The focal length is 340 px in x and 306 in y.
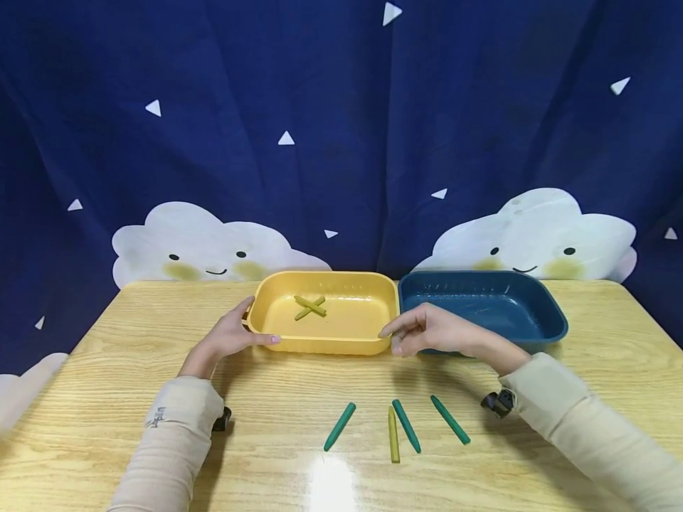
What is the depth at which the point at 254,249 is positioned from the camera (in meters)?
0.641

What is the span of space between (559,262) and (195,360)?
0.646 metres

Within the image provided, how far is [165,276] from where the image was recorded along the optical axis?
0.701 metres

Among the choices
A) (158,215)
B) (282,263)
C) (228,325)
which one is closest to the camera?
(228,325)

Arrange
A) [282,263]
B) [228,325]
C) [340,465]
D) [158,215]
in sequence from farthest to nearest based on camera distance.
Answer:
[282,263] → [158,215] → [228,325] → [340,465]

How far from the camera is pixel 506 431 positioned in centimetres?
45.1

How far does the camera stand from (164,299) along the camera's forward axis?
675mm

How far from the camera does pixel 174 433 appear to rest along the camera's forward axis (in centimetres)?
35.1

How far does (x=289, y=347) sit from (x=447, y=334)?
26.4 centimetres

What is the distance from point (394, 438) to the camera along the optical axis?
1.463 ft

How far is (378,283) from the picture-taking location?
0.649 meters

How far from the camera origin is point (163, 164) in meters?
0.506

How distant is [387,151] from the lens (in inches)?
18.95

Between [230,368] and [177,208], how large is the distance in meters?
0.307

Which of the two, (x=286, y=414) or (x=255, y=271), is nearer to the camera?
(x=286, y=414)

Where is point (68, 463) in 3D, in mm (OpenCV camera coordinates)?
(-351, 297, 428)

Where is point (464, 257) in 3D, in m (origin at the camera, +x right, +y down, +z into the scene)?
(0.228, 0.004, 0.640)

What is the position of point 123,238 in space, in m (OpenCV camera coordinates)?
(-0.407, -0.037, 0.623)

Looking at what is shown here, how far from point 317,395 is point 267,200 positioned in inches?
13.63

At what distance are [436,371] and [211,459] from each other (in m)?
0.337

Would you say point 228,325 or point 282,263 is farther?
point 282,263

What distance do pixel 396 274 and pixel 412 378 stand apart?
223 millimetres

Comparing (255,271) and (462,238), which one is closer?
(462,238)
